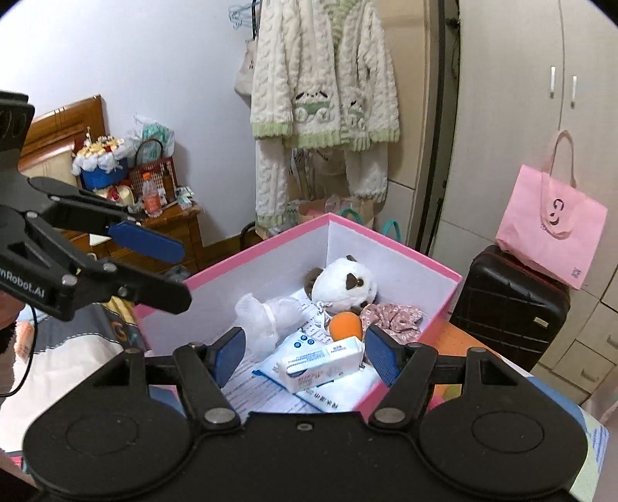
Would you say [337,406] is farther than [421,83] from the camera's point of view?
No

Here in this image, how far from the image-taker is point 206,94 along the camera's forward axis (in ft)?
3.803

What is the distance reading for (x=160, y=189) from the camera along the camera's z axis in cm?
104.1

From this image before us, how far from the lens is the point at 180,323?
295 millimetres

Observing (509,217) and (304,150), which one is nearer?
(509,217)

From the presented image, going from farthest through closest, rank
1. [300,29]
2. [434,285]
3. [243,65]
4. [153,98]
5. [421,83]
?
[243,65] > [153,98] > [421,83] > [300,29] > [434,285]

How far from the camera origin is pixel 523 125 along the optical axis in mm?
600

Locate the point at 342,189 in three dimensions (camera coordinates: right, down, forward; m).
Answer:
(0.191, -0.390, 1.392)

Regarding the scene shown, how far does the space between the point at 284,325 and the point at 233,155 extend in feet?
4.382

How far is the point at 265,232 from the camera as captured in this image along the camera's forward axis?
5.039 ft

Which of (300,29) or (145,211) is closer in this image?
(300,29)

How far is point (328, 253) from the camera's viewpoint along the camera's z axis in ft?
1.451

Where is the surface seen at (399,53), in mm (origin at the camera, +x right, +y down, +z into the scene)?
(377, -845, 852)

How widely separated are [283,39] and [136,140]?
0.729 m

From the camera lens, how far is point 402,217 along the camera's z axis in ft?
4.074

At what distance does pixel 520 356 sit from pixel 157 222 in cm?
134.7

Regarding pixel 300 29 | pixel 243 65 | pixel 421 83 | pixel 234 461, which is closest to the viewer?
pixel 234 461

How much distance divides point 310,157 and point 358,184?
0.368 m

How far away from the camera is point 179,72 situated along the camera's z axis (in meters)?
1.020

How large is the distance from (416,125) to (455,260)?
0.557m

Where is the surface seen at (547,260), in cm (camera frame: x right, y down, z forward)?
(68.6, -2.3, 59.4)

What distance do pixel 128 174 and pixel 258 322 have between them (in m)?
1.107

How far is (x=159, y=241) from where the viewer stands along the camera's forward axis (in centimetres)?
18.9
